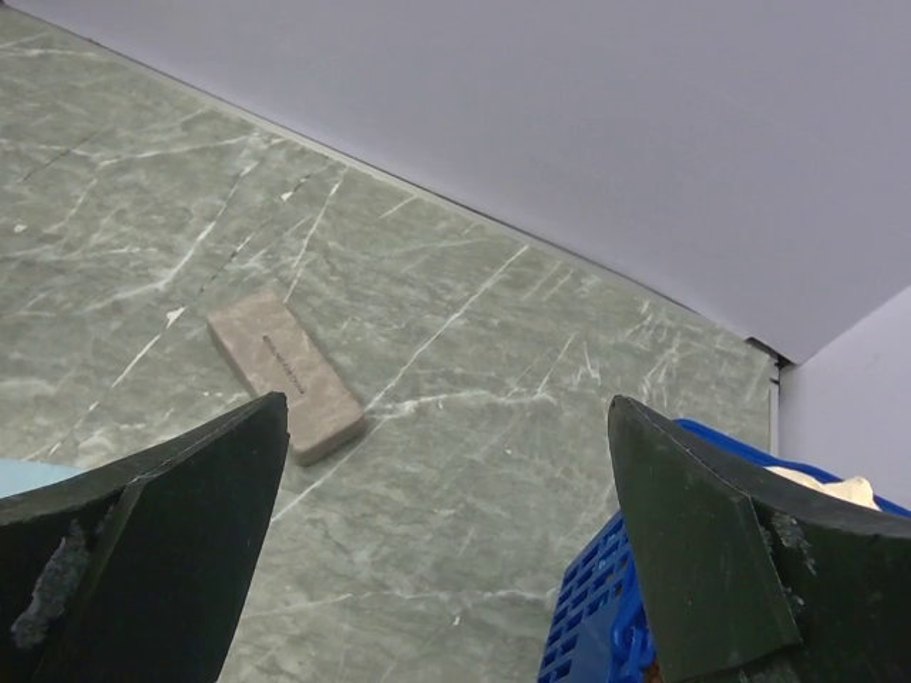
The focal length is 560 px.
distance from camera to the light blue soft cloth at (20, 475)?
41.1 centimeters
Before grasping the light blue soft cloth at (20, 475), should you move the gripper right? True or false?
false
